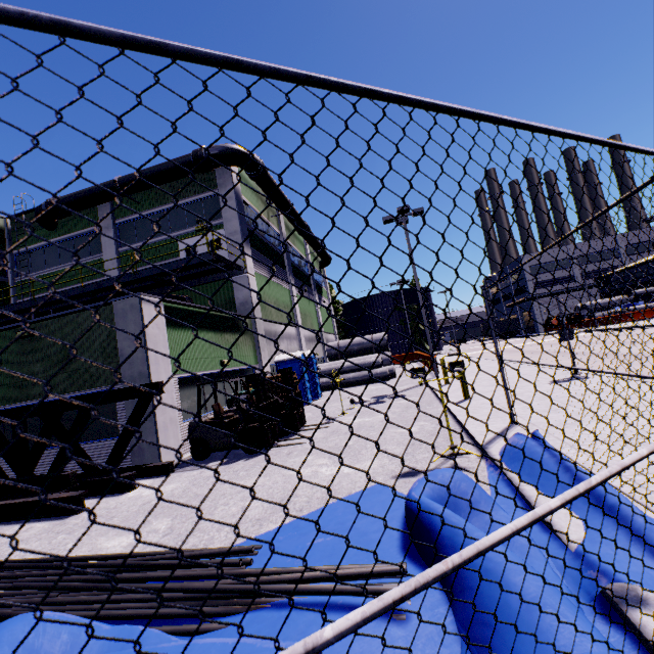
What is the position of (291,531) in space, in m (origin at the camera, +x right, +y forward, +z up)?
(-0.47, 4.39, -2.75)

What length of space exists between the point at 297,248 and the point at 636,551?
3002cm

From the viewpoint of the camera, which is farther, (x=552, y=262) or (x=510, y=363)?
(x=552, y=262)

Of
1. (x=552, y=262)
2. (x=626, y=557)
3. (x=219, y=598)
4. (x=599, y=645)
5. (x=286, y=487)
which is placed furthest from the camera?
(x=552, y=262)

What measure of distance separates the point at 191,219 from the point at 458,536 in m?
20.1

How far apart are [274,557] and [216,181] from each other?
63.1 feet

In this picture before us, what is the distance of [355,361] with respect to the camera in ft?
80.0

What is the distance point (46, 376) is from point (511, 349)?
3536cm

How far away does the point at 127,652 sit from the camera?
2.14m

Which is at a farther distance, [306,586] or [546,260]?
[546,260]

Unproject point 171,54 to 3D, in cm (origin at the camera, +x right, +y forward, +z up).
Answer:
(-43, 89, 74)

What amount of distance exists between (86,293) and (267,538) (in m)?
16.9

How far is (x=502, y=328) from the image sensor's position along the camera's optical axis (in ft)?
201

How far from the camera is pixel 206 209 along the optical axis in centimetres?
1877

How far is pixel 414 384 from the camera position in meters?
18.2

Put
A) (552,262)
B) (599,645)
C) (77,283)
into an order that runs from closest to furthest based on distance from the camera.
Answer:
(599,645)
(77,283)
(552,262)

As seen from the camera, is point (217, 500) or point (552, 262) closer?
point (217, 500)

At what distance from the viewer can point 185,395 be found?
11219 mm

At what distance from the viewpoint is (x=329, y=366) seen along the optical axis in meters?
24.7

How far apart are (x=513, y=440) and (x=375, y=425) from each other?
495 centimetres

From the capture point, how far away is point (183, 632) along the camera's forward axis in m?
2.83

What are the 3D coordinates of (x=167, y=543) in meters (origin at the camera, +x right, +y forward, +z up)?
(-2.37, 4.85, -3.20)

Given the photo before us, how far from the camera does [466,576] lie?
2572mm
